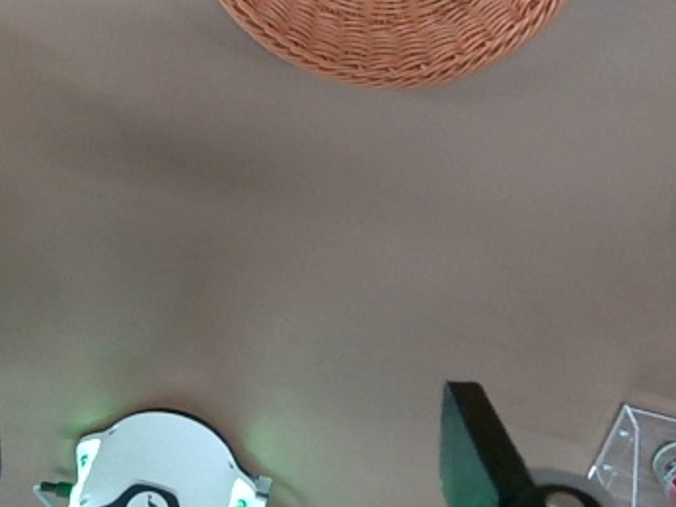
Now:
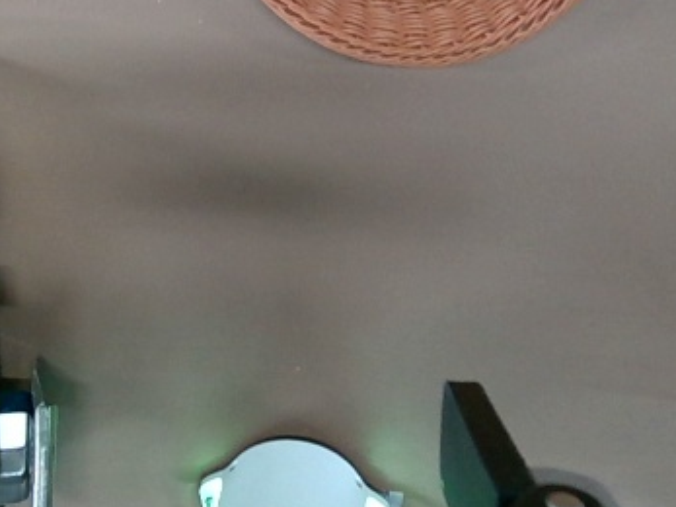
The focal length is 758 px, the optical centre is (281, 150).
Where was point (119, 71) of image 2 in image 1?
[63, 31]
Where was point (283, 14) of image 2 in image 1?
[231, 10]
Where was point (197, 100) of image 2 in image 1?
[136, 74]
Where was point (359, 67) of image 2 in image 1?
[298, 72]
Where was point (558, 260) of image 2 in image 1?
[453, 287]
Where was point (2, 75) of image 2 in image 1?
out of view
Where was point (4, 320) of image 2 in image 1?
out of view
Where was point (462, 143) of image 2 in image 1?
[383, 162]
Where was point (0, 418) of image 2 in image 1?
out of view
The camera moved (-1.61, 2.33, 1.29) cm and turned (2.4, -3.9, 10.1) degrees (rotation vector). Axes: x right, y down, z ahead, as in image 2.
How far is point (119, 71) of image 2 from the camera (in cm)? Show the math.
In image 1: (63, 31)
Lens distortion: small
Corrected for the turn = (63, 31) rotated by (-2.4, 3.9, -10.1) degrees = (104, 100)
Disparity in y = 100 - 71 = 29 px
Pixels from centre = 100 - 150 = -50 px
Depth = (focal length * move down - pixels from centre * move ahead) / disparity = (758 * 2.33 - (-50) * 1.29) / 29 = (1766.14 - (-64.5)) / 29 = 1830.64 / 29 = 63.1 cm
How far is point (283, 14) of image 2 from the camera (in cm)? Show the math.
In image 1: (231, 10)
Lens distortion: small
Corrected for the turn = (231, 10) rotated by (-2.4, 3.9, -10.1) degrees = (262, 49)
Disparity in y = 49 - 14 = 35 px
Pixels from centre = 49 - 150 = -101 px
Depth = (focal length * move down - pixels from centre * move ahead) / disparity = (758 * 2.33 - (-101) * 1.29) / 35 = (1766.14 - (-130.29)) / 35 = 1896.43 / 35 = 54.2 cm
